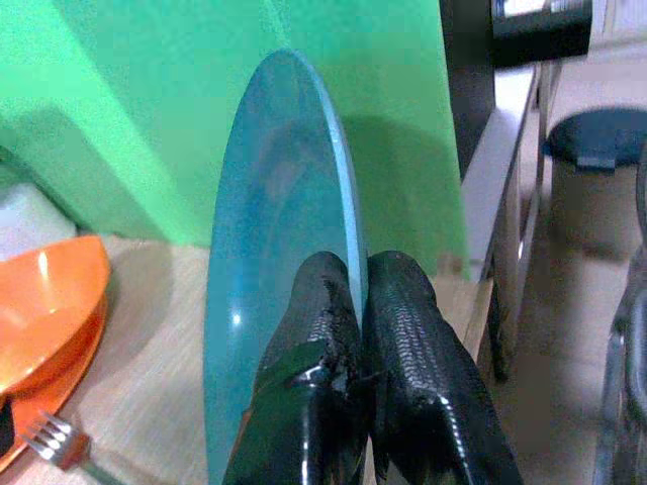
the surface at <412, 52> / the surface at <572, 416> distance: 86.7 cm
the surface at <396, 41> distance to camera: 17.3 cm
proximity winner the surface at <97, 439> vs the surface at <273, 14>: the surface at <273, 14>
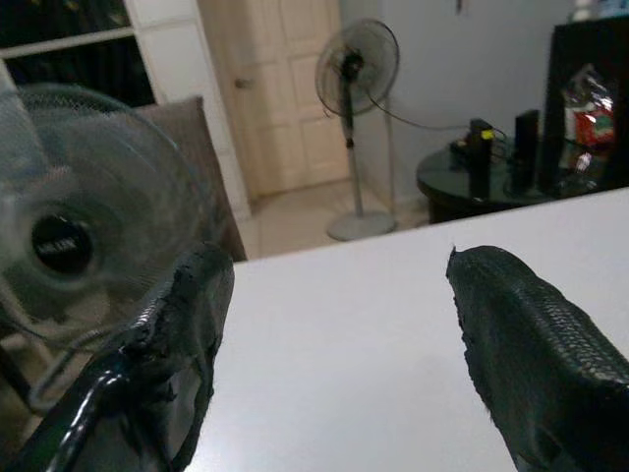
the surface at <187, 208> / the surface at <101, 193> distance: 11.7 cm
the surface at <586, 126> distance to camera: 126.3 cm
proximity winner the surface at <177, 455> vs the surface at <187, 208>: the surface at <177, 455>
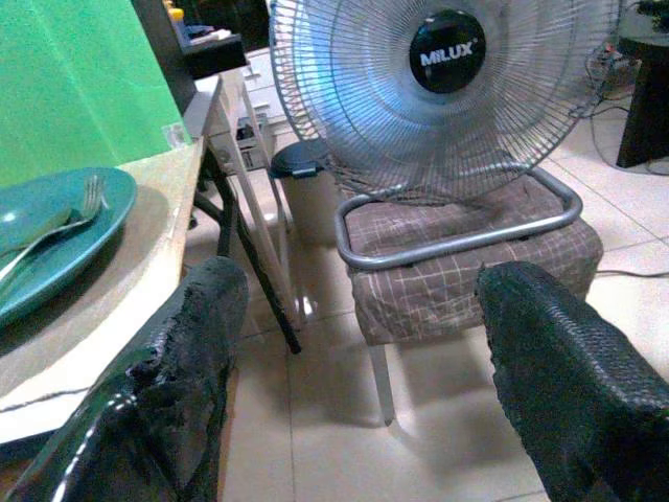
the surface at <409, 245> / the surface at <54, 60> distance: 50.1 cm
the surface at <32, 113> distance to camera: 42.4 cm
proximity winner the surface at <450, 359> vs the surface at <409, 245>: the surface at <409, 245>
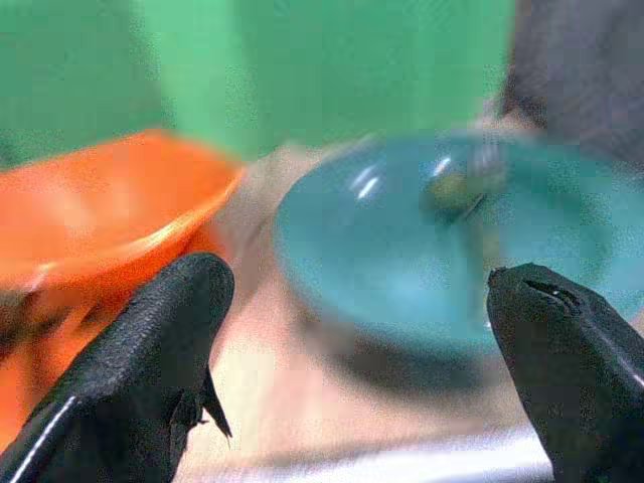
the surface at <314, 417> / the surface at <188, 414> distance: 13.6 cm
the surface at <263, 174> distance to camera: 40.3 cm
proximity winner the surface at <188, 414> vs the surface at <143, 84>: the surface at <188, 414>
